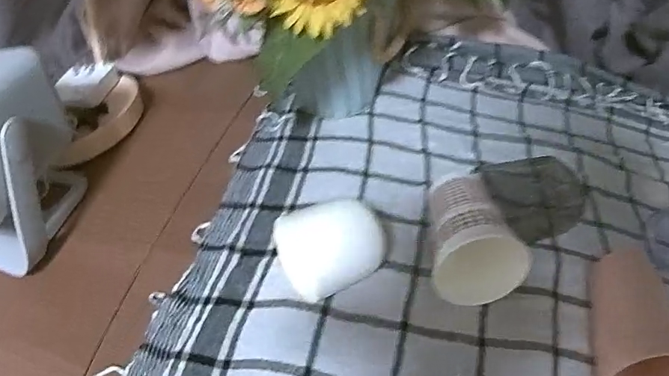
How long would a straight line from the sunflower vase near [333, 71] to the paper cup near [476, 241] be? 261 mm
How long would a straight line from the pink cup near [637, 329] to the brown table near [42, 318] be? 488 mm
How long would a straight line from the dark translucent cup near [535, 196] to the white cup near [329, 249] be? 182 mm
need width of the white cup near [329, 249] 82 mm
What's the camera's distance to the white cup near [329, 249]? 328 mm
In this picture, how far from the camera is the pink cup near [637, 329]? 264 mm
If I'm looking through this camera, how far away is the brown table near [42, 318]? 361 mm
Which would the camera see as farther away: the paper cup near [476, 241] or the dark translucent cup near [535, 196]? the dark translucent cup
